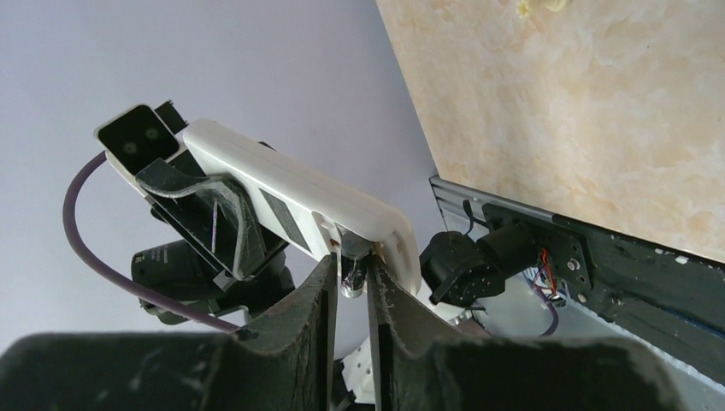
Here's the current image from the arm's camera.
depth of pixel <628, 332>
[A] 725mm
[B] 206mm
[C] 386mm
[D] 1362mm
[C]
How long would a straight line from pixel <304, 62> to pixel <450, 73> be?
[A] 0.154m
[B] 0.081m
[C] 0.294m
[C]
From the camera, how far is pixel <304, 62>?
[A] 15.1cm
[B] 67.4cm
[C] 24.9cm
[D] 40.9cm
[B]
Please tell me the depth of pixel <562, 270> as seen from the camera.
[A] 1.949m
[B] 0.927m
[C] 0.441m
[C]
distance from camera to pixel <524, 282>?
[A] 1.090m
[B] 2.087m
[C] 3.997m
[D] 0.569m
[D]
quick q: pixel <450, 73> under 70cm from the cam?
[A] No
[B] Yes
[B]
